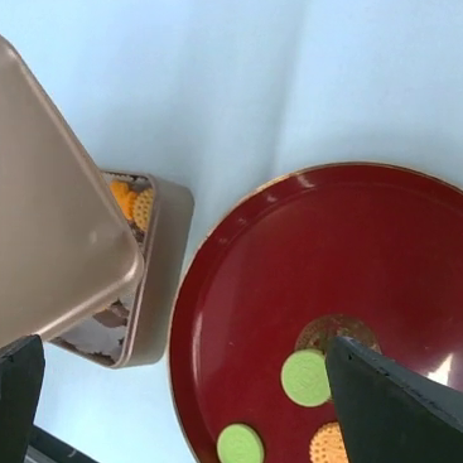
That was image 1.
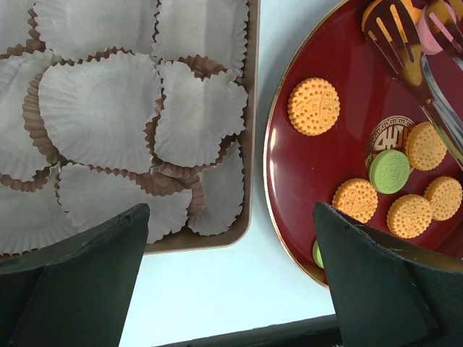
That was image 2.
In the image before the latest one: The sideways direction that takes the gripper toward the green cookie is right.
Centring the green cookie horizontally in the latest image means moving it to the left.
